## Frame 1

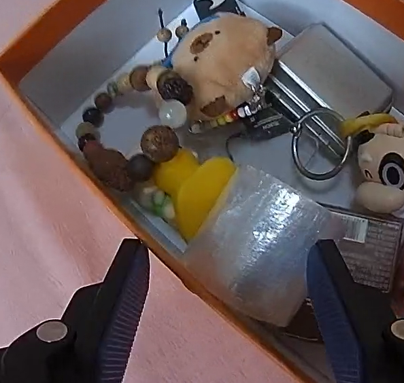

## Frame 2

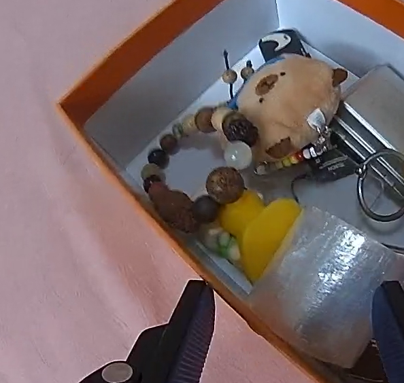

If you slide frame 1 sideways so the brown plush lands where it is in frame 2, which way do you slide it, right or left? Right.
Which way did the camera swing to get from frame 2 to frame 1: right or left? Right.
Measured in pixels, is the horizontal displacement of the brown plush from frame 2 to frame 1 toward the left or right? Left.
